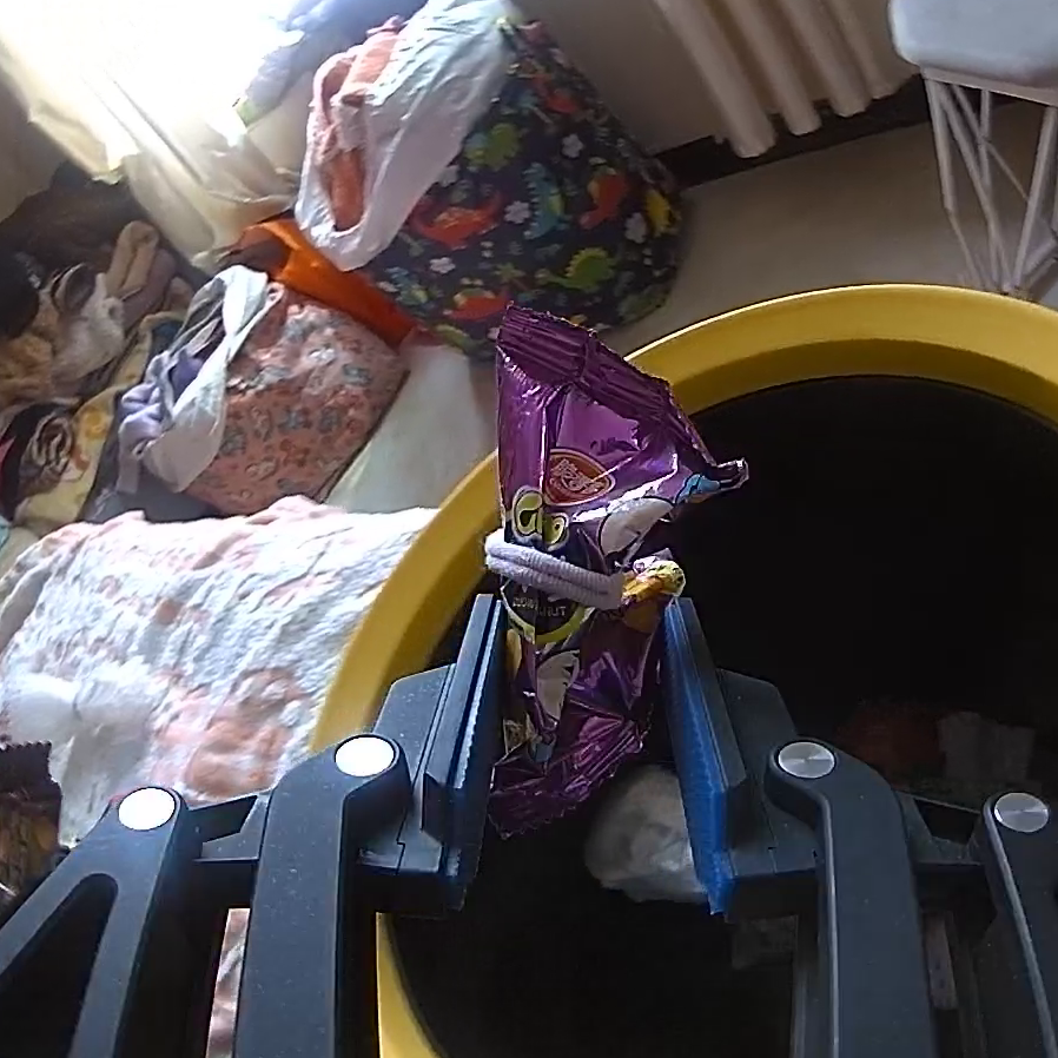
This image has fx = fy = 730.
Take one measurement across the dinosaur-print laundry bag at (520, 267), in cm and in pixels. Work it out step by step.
Real size: about 49.2 cm
Edge pixels: (473, 355), (608, 108)
Size in pixels = sqrt((608 - 473)^2 + (355 - 108)^2) = 281 px
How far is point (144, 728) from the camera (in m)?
0.320
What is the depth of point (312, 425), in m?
1.398
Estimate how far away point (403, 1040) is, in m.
0.132
